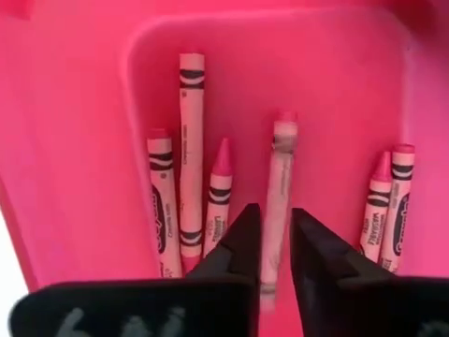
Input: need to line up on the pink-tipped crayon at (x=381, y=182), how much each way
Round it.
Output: 4 cm to the right and 1 cm up
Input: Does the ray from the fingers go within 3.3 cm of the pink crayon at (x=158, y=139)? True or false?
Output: false
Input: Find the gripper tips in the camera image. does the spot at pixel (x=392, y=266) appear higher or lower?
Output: lower
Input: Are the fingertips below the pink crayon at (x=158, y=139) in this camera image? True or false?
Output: true
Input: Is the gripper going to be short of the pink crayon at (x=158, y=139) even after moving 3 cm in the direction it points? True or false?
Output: false
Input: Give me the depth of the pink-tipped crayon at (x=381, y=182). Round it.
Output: ~12 cm
